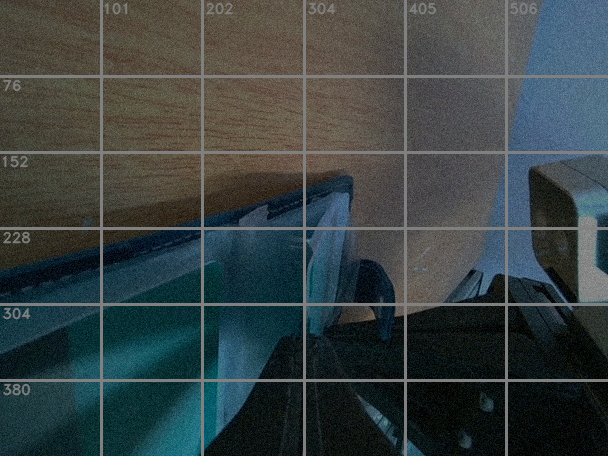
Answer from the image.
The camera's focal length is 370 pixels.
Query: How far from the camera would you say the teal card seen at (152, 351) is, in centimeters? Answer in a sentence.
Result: The teal card seen at (152, 351) lies at roughly 8.1 cm from the camera.
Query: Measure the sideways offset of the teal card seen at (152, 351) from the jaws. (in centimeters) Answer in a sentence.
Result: The lateral move that lines the hand up with the teal card seen at (152, 351) is 3.3 cm to the left.
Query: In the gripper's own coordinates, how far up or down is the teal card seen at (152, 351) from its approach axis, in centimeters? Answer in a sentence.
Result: The gripper's vertical error to the teal card seen at (152, 351), expressed in its own frame, is 1.1 cm up.
